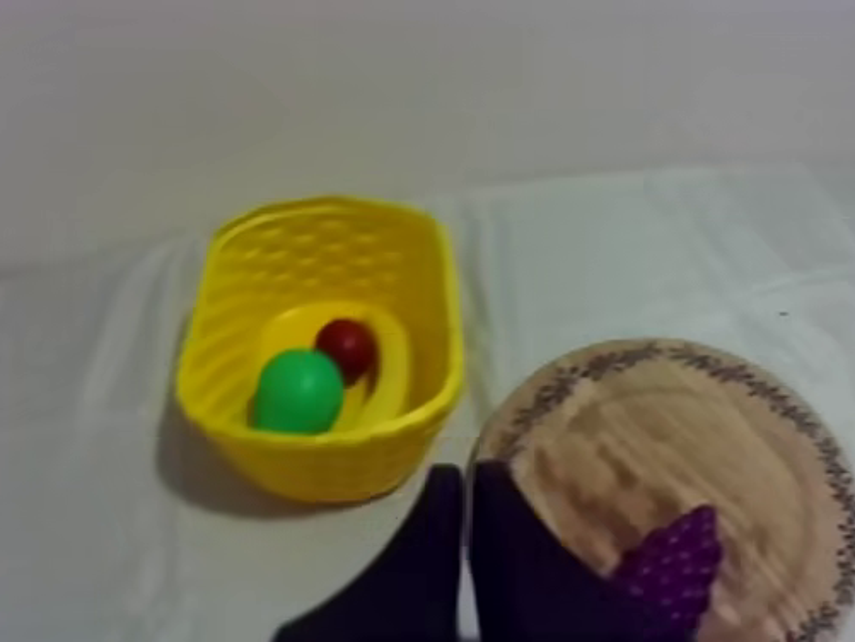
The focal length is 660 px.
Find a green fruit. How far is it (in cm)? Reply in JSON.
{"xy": [299, 391], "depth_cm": 47.5}
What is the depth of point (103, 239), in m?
0.657
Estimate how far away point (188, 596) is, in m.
0.433
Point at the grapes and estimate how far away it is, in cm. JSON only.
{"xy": [674, 562], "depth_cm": 42.7}
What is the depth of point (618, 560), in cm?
44.9
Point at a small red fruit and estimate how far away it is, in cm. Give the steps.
Pixel: (347, 347)
Edge pixels: (330, 321), (373, 374)
Apparent size = sqrt((373 - 330)^2 + (374 - 321)^2) = 68 px
Real size: about 5.8 cm
Depth = focal length * real size / apparent size = 660 * 5.8 / 68 = 56.3 cm
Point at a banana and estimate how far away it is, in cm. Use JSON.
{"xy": [389, 374], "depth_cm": 54.7}
